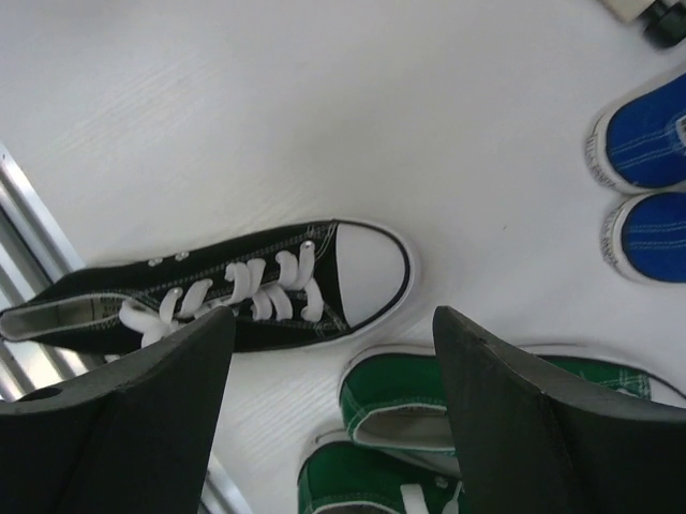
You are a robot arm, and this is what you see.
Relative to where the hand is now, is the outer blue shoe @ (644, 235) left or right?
right
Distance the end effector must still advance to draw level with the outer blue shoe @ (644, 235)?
4.3 inches
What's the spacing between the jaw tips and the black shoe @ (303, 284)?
4.4 inches
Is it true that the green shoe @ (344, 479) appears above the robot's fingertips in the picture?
no
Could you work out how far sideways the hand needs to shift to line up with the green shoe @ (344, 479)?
0.2 inches right
